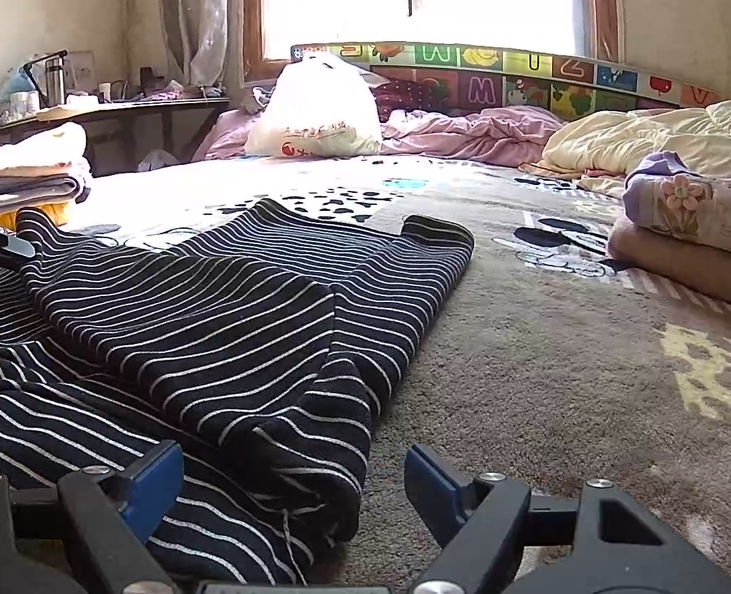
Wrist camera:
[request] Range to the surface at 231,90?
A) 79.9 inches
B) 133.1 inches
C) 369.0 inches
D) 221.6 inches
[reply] A) 79.9 inches
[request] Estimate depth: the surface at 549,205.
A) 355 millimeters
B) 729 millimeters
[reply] B) 729 millimeters
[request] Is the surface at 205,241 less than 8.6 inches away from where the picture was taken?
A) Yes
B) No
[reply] B) No
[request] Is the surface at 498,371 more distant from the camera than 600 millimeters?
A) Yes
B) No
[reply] B) No
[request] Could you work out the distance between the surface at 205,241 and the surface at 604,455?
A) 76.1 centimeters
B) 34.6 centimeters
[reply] B) 34.6 centimeters
